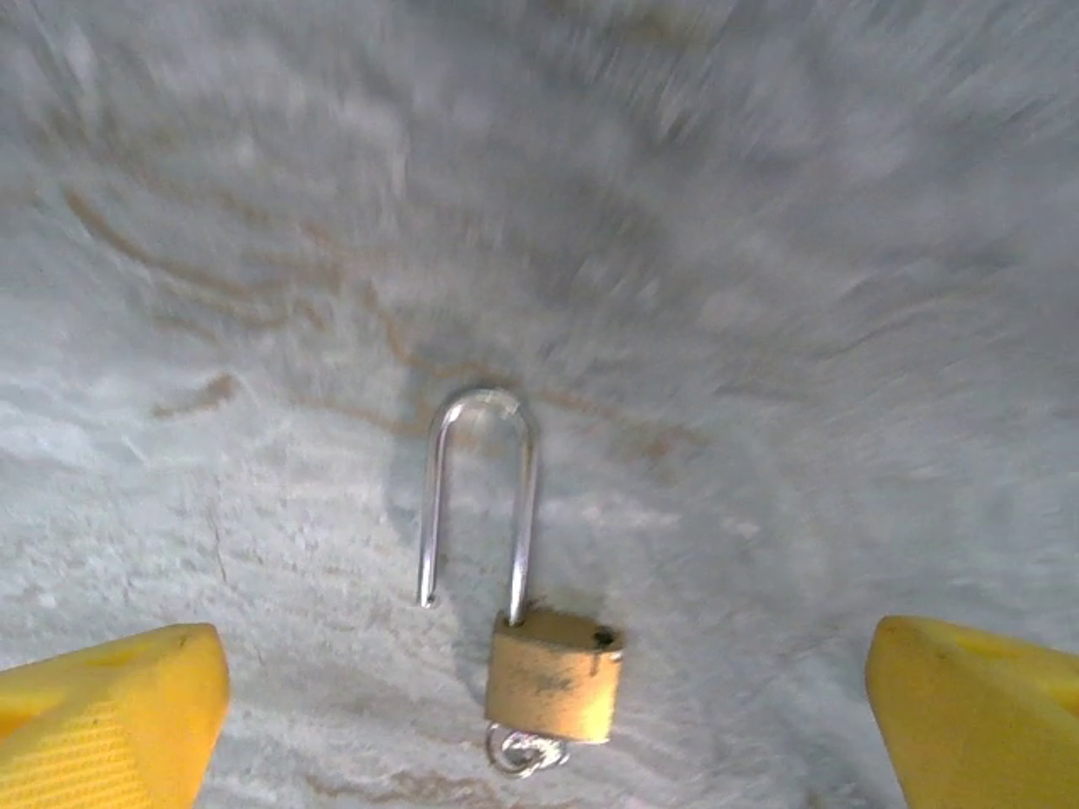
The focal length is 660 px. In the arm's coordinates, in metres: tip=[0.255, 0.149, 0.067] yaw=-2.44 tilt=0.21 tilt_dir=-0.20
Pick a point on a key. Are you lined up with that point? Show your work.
Key: at (526, 752)
Going straight down, the gripper lands at: (579, 496)
Error right in the image ≈ -0.014 m
Error up in the image ≈ -0.074 m
Image right, in the arm's axes = (cos(yaw), sin(yaw)) = (cos(-2.44), sin(-2.44)) = (-0.764, -0.645)
Image up, in the arm's axes = (-sin(yaw), cos(yaw)) = (0.645, -0.764)
Move = error right * image right + error up * image up = -0.014 * (-0.764, -0.645) + (-0.074) * (0.645, -0.764) = (-0.037, 0.066) m
Target = tip + move = (0.255, 0.149) + (-0.037, 0.066) = (0.218, 0.215) m
Distance to move = sqrt((-0.037)^2 + 0.066^2) = 0.076 m
Lined up (within 0.02 m)? 0.076 >= 0.02, so no
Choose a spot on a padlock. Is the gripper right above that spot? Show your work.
Padlock: at (555, 671)
Going straight down, the gripper lands at: (579, 496)
Error right in the image ≈ -0.005 m
Error up in the image ≈ -0.038 m
Image right, in the arm's axes = (cos(yaw), sin(yaw)) = (cos(-2.44), sin(-2.44)) = (-0.764, -0.645)
Image up, in the arm's axes = (-sin(yaw), cos(yaw)) = (0.645, -0.764)
Move = error right * image right + error up * image up = -0.005 * (-0.764, -0.645) + (-0.038) * (0.645, -0.764) = (-0.021, 0.032) m
Target = tip + move = (0.255, 0.149) + (-0.021, 0.032) = (0.234, 0.181) m
Distance to move = sqrt((-0.021)^2 + 0.032^2) = 0.038 m
Lined up (within 0.02 m)? 0.038 >= 0.02, so no
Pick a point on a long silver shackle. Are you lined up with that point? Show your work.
Long silver shackle: at (483, 489)
Going straight down, the gripper lands at: (579, 496)
Error right in the image ≈ -0.021 m
Error up in the image ≈ 0.001 m
Image right, in the arm's axes = (cos(yaw), sin(yaw)) = (cos(-2.44), sin(-2.44)) = (-0.764, -0.645)
Image up, in the arm's axes = (-sin(yaw), cos(yaw)) = (0.645, -0.764)
Move = error right * image right + error up * image up = -0.021 * (-0.764, -0.645) + 0.001 * (0.645, -0.764) = (0.017, 0.013) m
Target = tip + move = (0.255, 0.149) + (0.017, 0.013) = (0.272, 0.162) m
Distance to move = sqrt(0.017^2 + 0.013^2) = 0.021 m
Lined up (within 0.02 m)? 0.021 >= 0.02, so no
